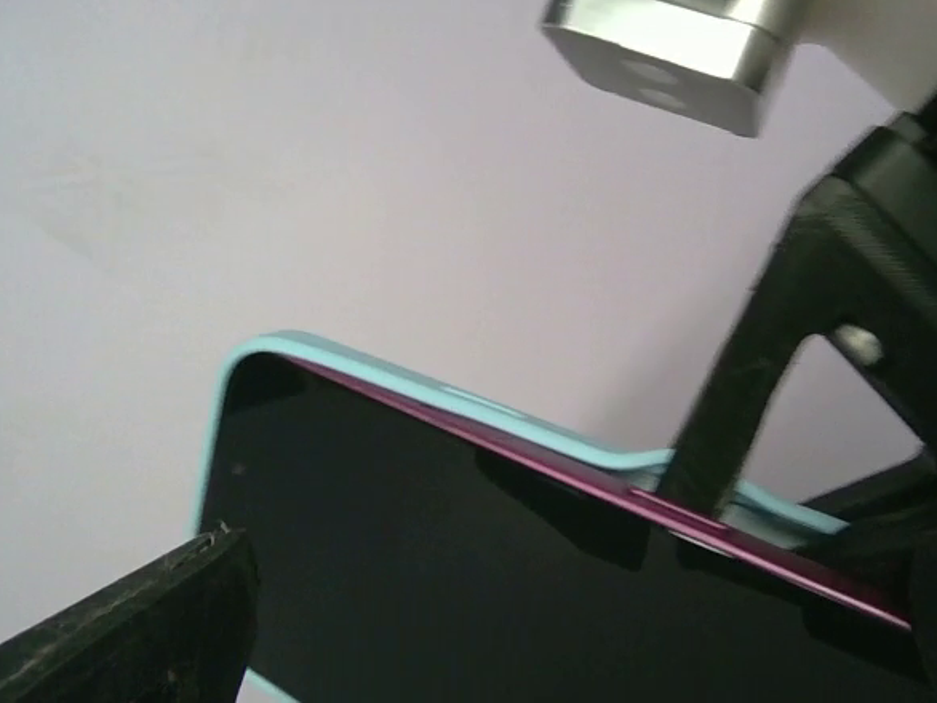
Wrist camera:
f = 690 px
In this wrist-cam shot, is the purple phone on the left or the right side of the fingers?
a: left b: right

a

How much lateral travel brings the tool tip in line with the light blue case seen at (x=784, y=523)?
a: 3.8 centimetres left b: 3.8 centimetres right

b

